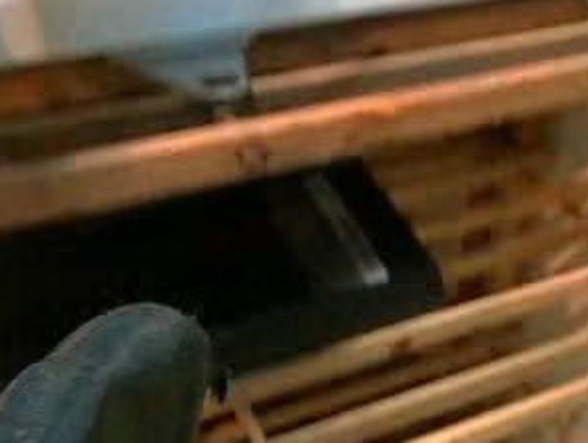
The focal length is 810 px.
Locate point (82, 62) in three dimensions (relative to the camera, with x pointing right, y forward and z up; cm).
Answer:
(-7.0, 28.4, 5.3)

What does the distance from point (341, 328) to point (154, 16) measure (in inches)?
7.34

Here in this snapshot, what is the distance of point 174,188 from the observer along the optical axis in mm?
249

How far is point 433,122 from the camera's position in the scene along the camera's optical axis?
269 millimetres

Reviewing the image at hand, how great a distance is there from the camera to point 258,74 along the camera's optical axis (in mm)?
291

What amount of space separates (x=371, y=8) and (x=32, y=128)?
0.428ft

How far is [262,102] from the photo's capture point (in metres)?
0.272

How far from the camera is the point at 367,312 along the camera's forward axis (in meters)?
0.409

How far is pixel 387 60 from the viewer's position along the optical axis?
293 mm

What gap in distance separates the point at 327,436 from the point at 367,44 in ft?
0.633

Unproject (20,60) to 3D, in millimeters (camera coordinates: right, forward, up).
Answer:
(-86, 272, 51)

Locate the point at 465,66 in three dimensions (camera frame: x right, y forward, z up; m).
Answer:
(0.063, 0.293, 0.056)

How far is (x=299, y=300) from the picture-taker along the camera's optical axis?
403 mm

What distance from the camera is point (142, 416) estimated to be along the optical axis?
83mm

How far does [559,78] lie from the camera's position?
0.284m
